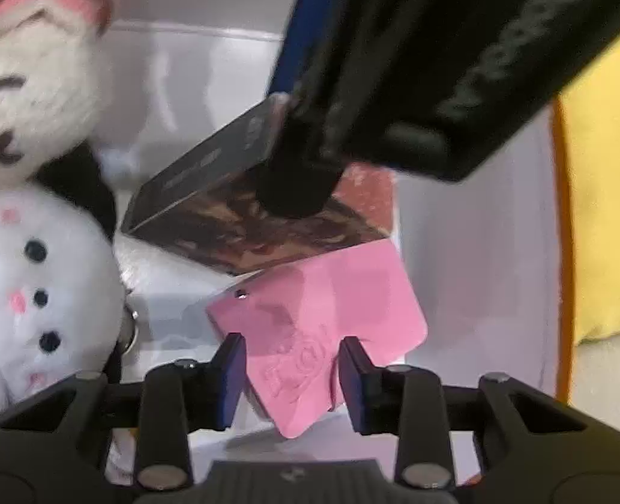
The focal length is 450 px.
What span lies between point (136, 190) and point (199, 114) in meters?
0.052

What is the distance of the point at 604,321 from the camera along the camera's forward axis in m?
0.299

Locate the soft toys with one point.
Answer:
[2, 292]

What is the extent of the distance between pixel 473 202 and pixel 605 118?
17.3cm

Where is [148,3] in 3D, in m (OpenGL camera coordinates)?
(-0.076, 0.116, -0.176)

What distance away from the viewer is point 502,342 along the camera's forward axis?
196 mm

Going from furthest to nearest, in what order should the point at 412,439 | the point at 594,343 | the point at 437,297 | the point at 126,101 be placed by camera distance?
the point at 594,343 → the point at 437,297 → the point at 126,101 → the point at 412,439

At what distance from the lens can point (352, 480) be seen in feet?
0.183

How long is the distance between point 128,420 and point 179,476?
0.105 ft

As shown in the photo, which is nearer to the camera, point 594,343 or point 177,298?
point 177,298

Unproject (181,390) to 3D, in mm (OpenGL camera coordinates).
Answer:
(-26, -28, -84)

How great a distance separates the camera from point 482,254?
20.5 cm

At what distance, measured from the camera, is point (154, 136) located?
19.8cm

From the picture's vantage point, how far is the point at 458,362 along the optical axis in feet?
0.719

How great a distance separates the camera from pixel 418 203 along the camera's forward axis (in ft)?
0.790

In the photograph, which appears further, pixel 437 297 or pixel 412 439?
pixel 437 297

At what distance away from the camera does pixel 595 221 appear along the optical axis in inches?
11.08

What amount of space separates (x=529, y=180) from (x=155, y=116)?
0.576 ft
